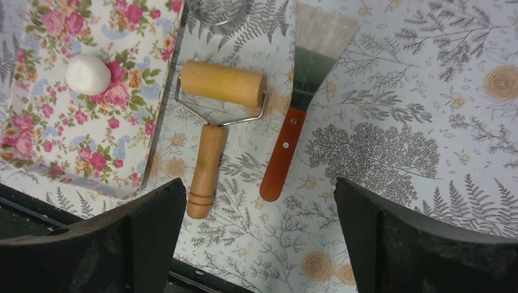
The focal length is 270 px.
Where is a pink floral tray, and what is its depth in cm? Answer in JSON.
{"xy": [76, 137], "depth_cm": 36.2}
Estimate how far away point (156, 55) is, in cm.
34.3
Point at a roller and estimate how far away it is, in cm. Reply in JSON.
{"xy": [209, 80], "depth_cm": 29.8}
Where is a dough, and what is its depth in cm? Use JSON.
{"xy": [87, 74], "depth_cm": 31.9}
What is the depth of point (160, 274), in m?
0.113
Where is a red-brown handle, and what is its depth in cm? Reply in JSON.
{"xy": [272, 184], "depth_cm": 31.8}
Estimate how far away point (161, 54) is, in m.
0.342
